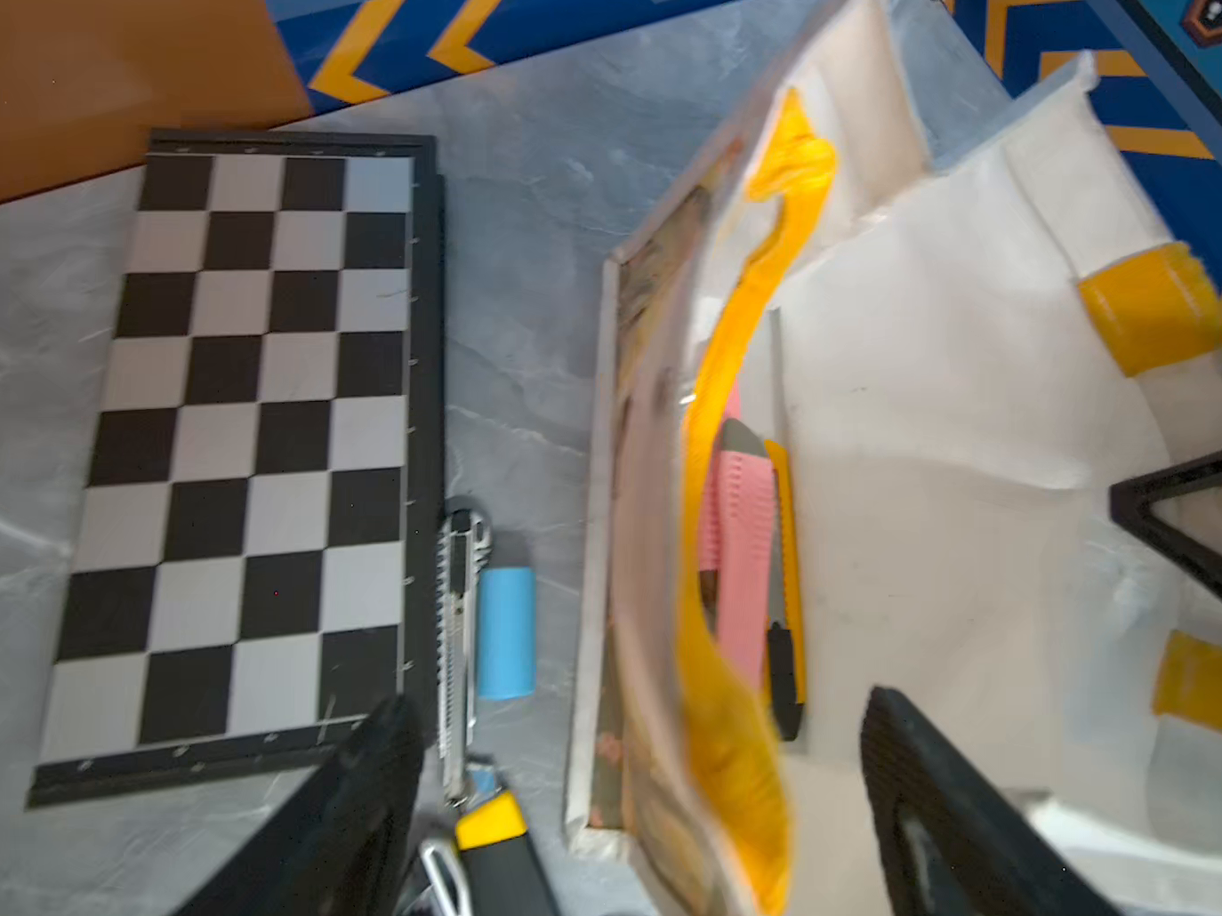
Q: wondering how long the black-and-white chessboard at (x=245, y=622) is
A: Approximately 312 mm.
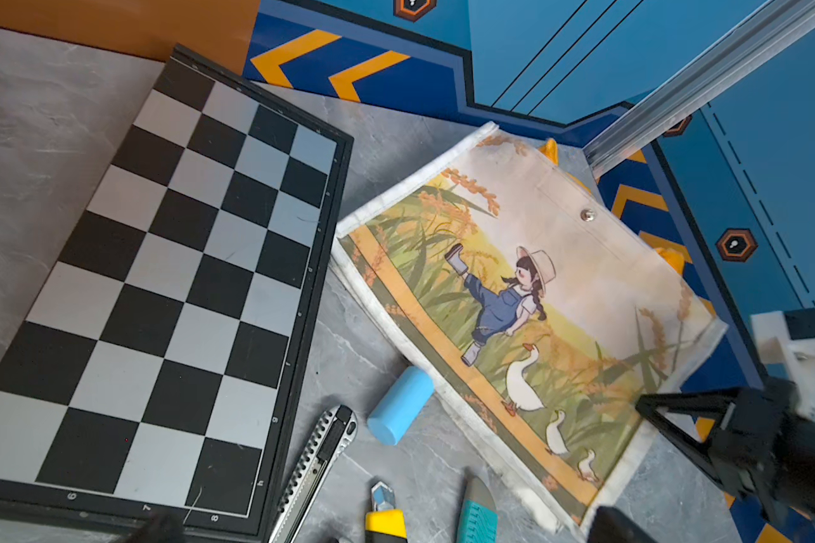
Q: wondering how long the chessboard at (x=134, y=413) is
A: Approximately 312 mm.
